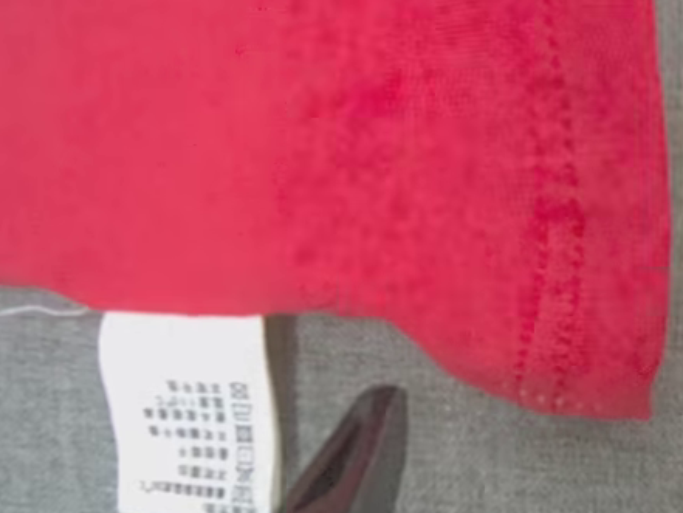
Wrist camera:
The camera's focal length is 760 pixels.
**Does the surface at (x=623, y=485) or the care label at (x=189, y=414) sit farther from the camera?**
That's the care label at (x=189, y=414).

